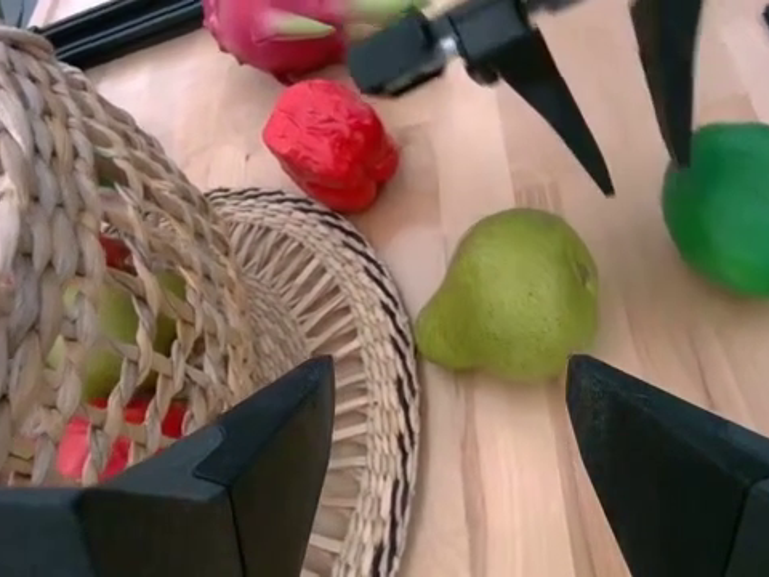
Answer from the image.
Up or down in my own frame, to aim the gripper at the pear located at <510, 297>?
down
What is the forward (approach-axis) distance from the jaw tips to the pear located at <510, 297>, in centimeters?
about 10.8 cm
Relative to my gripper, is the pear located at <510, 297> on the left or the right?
right
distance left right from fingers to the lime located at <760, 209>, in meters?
right 0.137 m
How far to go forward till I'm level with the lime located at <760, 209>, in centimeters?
about 11.5 cm
